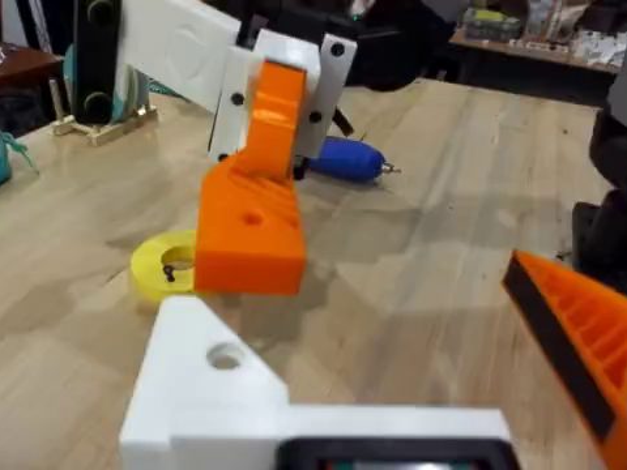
Q: Let me know the depth of the spot at pixel <490, 56>. Tell me briefly.
A: Approximately 164.1 cm.
Q: What's nearer the camera in this picture, the spot at pixel <606, 253> or the screwdriver at pixel <345, 161>? Tell me briefly.
A: The spot at pixel <606, 253>, by the look of it.
Q: What's the z-distance of the spot at pixel <197, 54> from the camera? Tell me briefly.
A: Approximately 29.1 cm.
Q: does the spot at pixel <235, 274> sit closer to the lens than the spot at pixel <352, 367> does
Yes or no?
A: yes
Q: Give me the range from the camera to the spot at pixel <156, 76>. Tell me briefly.
A: It's 31.1 cm away.
Q: What's the depth of the spot at pixel <500, 337> in this frame? Tell me briefly.
A: Estimated at 39.4 cm.
Q: how far between the spot at pixel <197, 54> and the screwdriver at pixel <345, 161>
Tell me briefly.
A: Somewhere around 30.0 cm.
